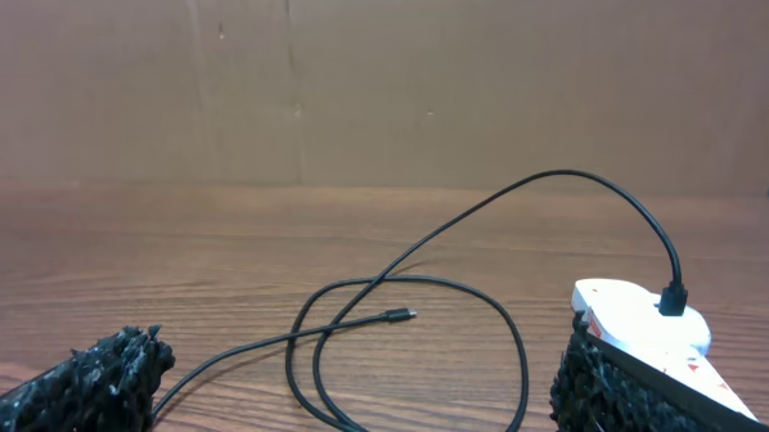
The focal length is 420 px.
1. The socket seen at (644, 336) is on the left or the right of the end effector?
right
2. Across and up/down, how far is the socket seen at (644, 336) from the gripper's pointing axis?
right: 187 millimetres, down: 126 millimetres
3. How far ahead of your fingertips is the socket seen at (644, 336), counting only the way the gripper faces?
142 millimetres
